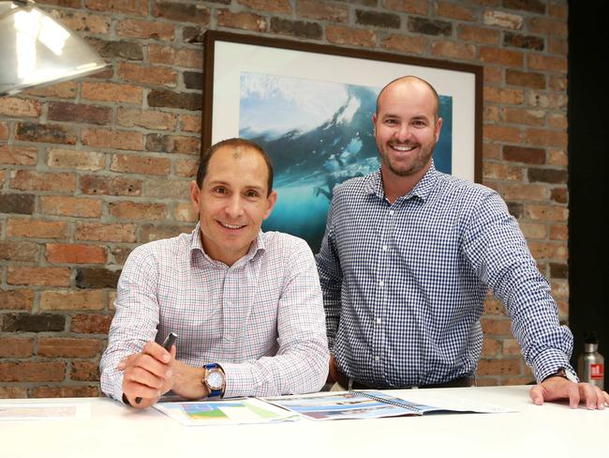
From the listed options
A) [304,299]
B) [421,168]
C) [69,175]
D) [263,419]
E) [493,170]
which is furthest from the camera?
[493,170]

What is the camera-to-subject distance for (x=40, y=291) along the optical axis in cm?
257

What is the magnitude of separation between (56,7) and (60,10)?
0.05 feet

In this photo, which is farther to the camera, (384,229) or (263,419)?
(384,229)

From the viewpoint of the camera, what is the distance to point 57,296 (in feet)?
8.47

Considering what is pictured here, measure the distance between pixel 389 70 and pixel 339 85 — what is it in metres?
0.23

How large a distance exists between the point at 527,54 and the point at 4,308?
7.86ft

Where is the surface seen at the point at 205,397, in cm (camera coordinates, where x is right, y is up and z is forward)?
(-20, -35, 152)

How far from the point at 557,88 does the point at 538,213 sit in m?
0.58

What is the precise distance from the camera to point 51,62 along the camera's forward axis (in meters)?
1.51

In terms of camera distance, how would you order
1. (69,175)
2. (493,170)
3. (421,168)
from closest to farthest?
(421,168), (69,175), (493,170)

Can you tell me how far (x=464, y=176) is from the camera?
10.1 feet

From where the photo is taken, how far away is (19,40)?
1.46 m

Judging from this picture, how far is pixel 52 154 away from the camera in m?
2.60

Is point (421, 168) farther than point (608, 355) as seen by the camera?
No

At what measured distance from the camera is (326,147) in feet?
9.54

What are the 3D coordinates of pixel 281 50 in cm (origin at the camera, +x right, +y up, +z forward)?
(-9, 69, 286)

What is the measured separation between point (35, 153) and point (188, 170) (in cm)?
54

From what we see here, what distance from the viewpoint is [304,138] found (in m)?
2.88

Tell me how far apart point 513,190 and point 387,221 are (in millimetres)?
1193

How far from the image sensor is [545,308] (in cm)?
177

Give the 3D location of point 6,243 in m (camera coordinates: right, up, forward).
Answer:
(-1.03, -0.05, 2.54)

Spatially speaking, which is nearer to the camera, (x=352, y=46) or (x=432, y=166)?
(x=432, y=166)
